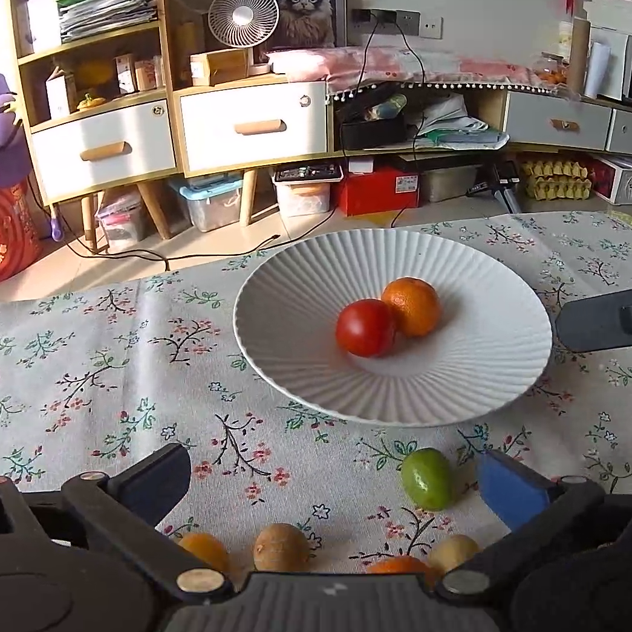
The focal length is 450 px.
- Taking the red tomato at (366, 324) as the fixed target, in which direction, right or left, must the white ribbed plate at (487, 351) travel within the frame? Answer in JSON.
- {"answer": "left"}
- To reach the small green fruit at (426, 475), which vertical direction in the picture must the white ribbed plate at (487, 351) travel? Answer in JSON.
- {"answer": "down"}
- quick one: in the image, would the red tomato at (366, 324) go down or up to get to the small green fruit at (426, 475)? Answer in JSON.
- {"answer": "down"}
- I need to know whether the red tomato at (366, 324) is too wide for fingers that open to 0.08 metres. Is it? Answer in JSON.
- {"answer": false}
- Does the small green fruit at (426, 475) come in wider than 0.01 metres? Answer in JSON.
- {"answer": true}
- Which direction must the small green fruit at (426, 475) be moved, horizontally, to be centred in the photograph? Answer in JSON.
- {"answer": "left"}
